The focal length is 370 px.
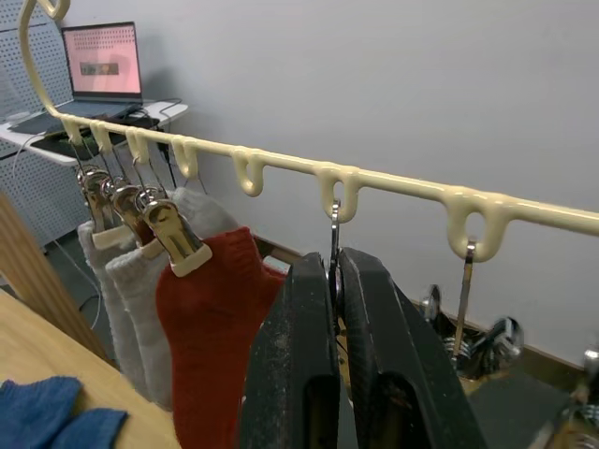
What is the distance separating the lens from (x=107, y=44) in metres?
1.148

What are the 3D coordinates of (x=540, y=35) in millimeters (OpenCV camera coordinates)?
(416, -326, 621)

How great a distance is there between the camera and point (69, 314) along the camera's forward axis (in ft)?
1.590

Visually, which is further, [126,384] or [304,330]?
[126,384]

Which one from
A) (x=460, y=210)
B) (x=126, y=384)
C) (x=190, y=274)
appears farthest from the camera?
(x=126, y=384)

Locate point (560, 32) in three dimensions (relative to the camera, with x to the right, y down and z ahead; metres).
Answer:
(0.438, -0.322, 0.604)

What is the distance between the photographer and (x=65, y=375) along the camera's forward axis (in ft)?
1.152

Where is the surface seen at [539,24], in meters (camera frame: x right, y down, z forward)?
(0.409, -0.339, 0.613)

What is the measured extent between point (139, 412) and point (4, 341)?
202 millimetres

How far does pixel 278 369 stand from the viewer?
0.200 ft

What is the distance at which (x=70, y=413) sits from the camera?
1.021 feet

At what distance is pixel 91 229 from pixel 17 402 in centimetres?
23.2

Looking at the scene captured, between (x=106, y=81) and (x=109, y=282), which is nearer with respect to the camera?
(x=109, y=282)

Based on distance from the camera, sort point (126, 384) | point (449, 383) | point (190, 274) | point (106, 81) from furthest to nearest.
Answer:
1. point (106, 81)
2. point (126, 384)
3. point (190, 274)
4. point (449, 383)

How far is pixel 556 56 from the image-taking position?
2.049 ft

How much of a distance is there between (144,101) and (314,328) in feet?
4.271

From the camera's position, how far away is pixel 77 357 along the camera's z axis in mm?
367

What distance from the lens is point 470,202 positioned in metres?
0.103

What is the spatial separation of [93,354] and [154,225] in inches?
10.85

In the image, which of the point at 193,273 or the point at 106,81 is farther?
the point at 106,81

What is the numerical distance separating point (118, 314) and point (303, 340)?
0.201 meters

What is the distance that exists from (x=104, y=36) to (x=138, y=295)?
4.105 ft

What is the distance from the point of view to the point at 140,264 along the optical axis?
0.662ft
